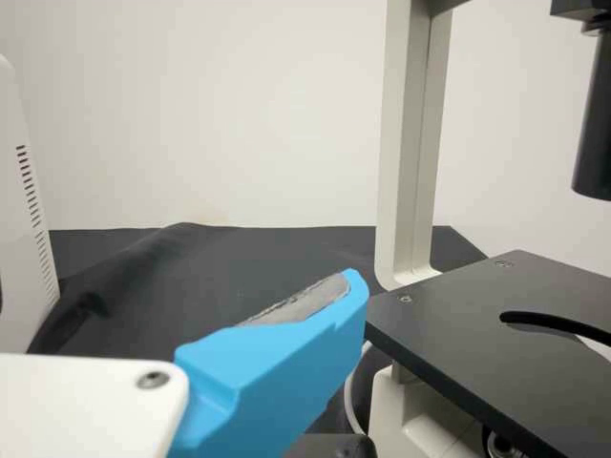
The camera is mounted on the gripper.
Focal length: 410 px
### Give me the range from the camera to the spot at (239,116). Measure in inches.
34.1

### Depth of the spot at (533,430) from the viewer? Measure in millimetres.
175

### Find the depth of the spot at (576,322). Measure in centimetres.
27.1

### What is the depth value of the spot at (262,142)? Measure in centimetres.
87.9

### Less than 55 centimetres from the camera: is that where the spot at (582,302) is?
Yes.

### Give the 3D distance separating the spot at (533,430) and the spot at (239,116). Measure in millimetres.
793

